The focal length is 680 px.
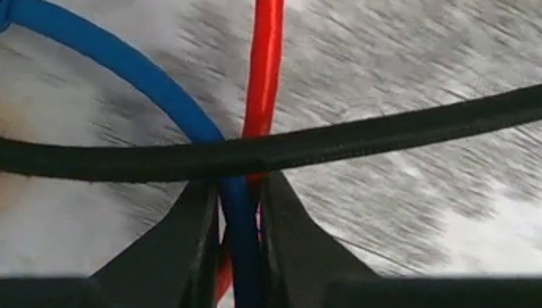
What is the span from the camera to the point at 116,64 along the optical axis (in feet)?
0.429

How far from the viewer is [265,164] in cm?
12.6

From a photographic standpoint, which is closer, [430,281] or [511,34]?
[430,281]

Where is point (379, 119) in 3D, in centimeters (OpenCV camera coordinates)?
(2.0, -0.7, 12.9)

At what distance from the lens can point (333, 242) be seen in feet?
0.325

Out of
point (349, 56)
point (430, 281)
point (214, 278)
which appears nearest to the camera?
point (430, 281)

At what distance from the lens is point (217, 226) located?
133 mm

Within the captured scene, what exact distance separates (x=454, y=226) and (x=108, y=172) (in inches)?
3.32

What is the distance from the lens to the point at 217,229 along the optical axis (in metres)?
0.134

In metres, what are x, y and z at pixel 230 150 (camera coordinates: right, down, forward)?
(-0.007, -0.001, 0.125)

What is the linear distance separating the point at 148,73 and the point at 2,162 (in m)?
0.032

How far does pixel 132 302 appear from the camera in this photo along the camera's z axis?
7.6cm

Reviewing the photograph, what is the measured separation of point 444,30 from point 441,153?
1.11 inches

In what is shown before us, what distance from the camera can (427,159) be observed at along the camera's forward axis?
15.9 cm

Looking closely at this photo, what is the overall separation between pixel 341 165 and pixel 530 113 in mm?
43

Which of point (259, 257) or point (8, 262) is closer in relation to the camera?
point (259, 257)

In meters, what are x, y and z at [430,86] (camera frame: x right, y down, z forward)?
(0.036, -0.015, 0.154)

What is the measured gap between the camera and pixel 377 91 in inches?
6.02

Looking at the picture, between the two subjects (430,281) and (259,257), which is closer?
(430,281)

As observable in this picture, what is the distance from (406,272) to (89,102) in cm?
8.4

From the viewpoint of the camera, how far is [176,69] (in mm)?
147

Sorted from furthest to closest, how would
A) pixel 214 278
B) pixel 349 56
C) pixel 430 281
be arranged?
pixel 349 56 > pixel 214 278 > pixel 430 281

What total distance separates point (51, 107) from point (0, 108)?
1.1 cm
